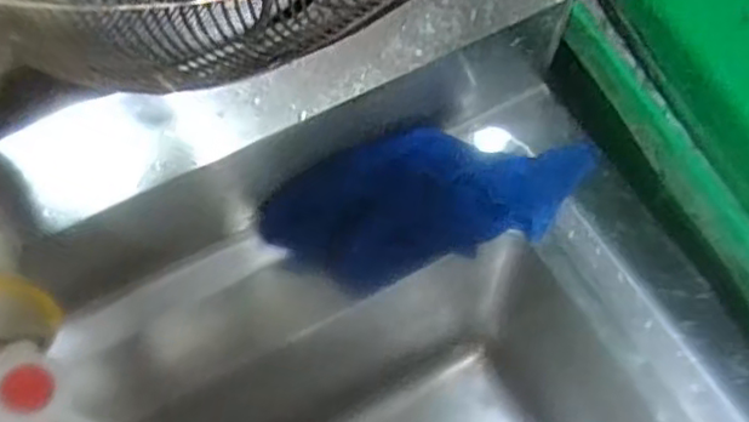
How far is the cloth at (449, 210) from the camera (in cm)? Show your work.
Edge pixels: (274, 244), (590, 144)
Physical size: about 20.8 cm
Size in the image = sqrt((590 - 274)^2 + (244 - 144)^2) = 331 px
Focal length: about 780 px
Depth = focal length * physical size / size in the image = 780 * 20.8 / 331 = 49.0 cm
